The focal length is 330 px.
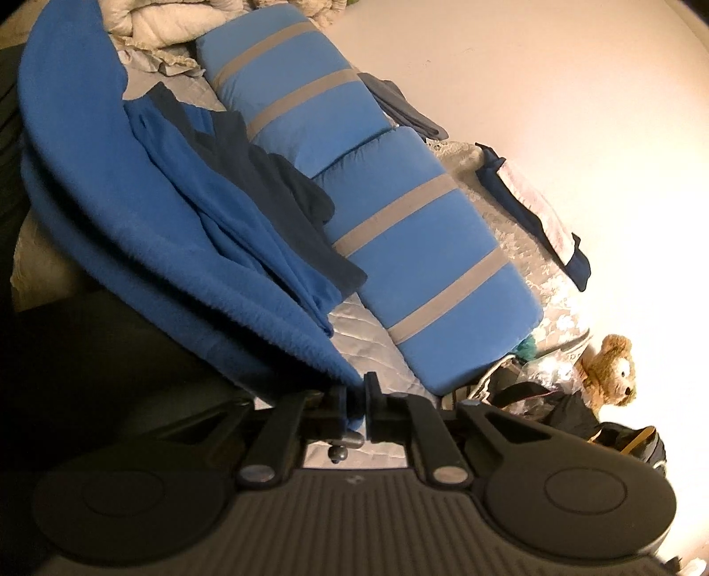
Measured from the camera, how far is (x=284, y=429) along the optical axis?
0.243 ft

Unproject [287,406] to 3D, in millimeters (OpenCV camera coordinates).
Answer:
(-17, 29, 88)

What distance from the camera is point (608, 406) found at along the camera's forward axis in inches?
34.17

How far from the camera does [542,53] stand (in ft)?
2.420

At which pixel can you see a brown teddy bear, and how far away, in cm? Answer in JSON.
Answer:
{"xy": [609, 370], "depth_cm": 75.7}

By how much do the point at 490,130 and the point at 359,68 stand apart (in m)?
0.499

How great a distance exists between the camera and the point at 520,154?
34.20 inches

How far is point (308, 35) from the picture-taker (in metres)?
0.662

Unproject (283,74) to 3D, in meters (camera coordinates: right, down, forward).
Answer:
(-0.167, -0.566, 0.673)

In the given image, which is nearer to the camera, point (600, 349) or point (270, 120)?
point (270, 120)

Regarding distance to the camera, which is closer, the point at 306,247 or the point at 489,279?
the point at 306,247

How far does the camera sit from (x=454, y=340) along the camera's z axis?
0.696 meters

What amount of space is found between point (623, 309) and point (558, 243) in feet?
1.474

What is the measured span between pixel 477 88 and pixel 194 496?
1174mm

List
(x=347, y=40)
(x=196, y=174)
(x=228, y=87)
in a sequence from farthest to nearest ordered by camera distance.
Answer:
(x=347, y=40)
(x=228, y=87)
(x=196, y=174)

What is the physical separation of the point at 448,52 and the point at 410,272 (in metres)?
0.819

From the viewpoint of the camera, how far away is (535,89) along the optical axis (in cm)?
79.0

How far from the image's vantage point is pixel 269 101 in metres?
0.689
